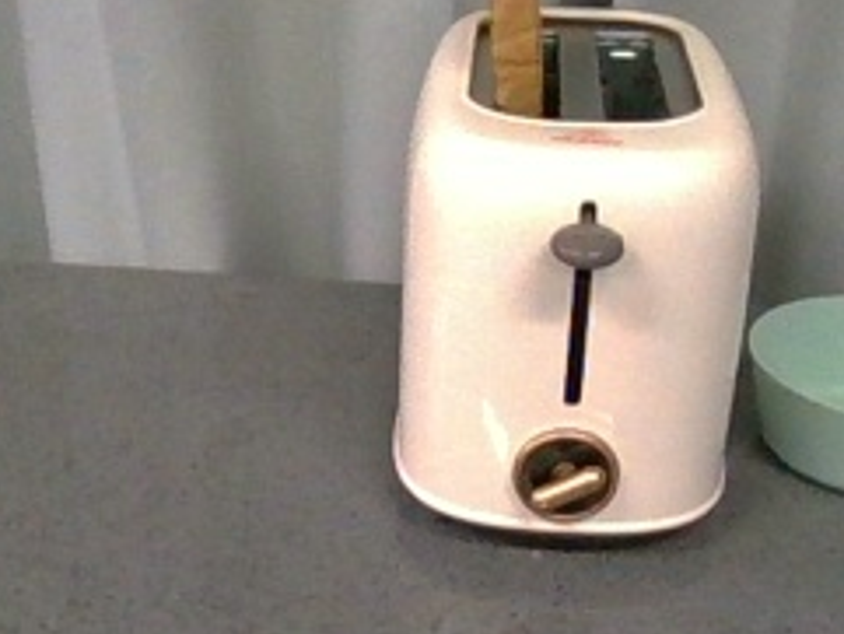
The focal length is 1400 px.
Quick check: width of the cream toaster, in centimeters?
12.4 cm
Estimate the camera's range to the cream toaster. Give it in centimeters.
48.2 cm
